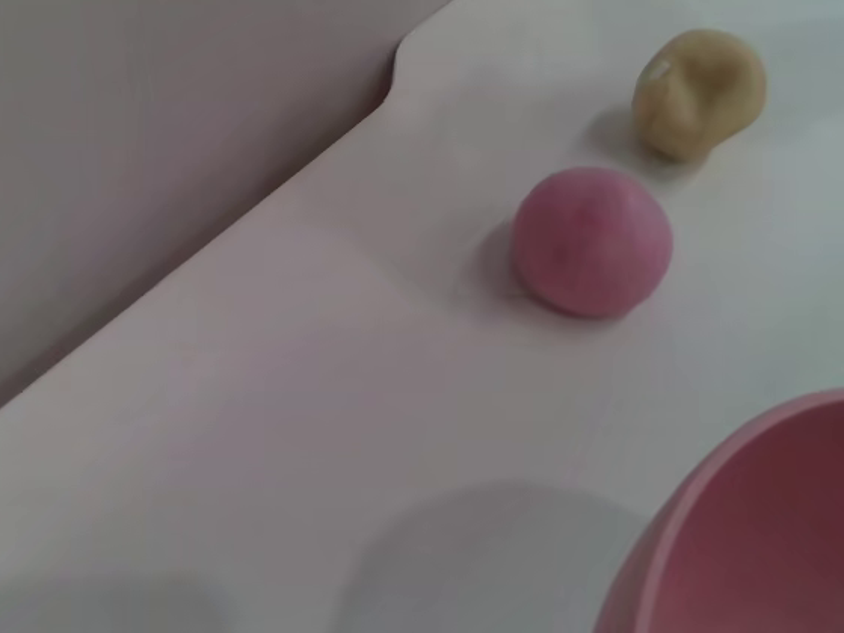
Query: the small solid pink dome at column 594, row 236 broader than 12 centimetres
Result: Nope
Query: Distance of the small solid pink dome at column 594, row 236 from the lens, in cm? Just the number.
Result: 36.5
